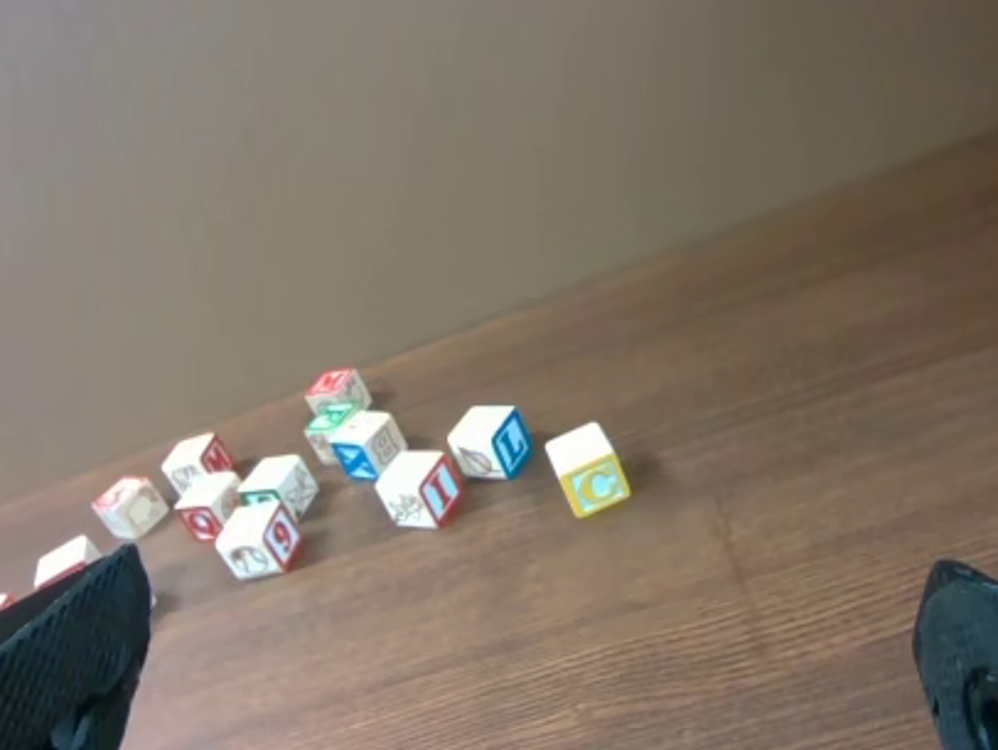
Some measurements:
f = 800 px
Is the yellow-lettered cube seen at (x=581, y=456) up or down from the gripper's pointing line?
Down.
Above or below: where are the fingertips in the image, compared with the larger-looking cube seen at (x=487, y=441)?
Below.
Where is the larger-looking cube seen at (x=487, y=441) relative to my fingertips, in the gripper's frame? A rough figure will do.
3 cm to the left, 18 cm down, 29 cm forward.
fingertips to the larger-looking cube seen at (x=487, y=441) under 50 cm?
Yes.
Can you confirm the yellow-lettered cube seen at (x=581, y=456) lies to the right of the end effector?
Yes.
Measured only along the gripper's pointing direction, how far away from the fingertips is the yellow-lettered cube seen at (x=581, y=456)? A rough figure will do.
About 25 cm.
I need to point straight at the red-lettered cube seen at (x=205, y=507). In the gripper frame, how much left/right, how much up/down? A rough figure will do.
20 cm to the left, 24 cm down.
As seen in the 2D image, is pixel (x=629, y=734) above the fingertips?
No.
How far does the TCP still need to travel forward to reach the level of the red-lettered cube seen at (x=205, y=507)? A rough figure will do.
About 32 cm.
